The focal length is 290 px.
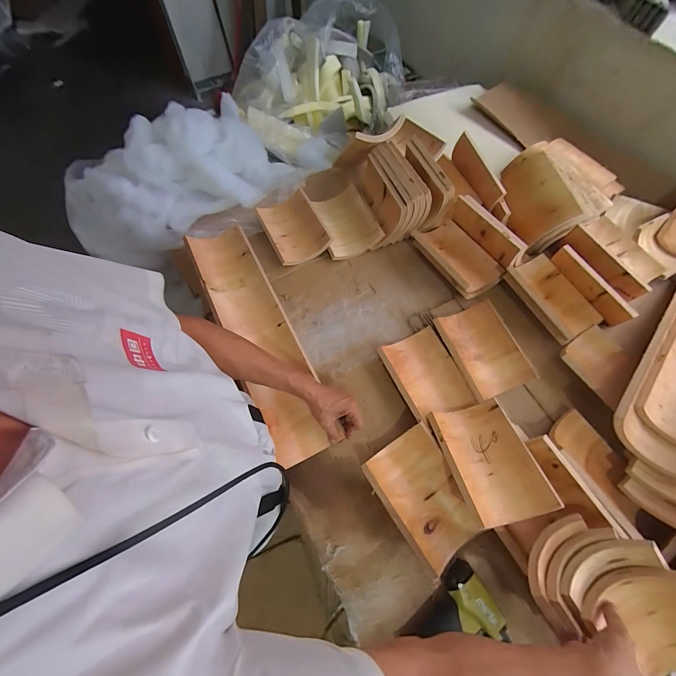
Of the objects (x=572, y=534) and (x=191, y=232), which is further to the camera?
(x=191, y=232)

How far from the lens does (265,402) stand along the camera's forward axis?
569 mm

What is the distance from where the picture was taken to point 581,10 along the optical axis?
2.564 feet

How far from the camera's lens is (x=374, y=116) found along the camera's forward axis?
1133mm

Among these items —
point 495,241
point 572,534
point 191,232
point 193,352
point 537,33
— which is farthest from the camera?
point 537,33

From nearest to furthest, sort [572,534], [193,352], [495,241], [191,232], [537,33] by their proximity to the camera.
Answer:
[193,352]
[572,534]
[495,241]
[191,232]
[537,33]

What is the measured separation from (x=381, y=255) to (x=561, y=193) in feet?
1.364

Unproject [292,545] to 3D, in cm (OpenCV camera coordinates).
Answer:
(-18.4, 83.1, 117.5)

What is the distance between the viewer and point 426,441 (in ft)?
1.823

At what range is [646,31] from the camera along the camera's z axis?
0.730 metres

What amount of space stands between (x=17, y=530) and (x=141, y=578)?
0.095m

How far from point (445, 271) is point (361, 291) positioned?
197 millimetres

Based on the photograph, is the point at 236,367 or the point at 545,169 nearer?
the point at 236,367

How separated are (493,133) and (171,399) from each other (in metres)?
1.155

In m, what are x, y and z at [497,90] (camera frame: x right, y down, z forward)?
(0.526, -0.821, 0.971)

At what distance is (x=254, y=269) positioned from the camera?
2.329 ft

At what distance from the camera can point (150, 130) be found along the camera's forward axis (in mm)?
721

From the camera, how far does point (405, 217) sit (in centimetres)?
68.6

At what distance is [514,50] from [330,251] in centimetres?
93.9

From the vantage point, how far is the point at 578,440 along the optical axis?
0.573m

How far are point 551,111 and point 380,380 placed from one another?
1.203 m

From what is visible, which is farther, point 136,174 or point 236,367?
point 136,174

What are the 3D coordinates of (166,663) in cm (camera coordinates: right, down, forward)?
(-9.4, 17.9, 16.1)
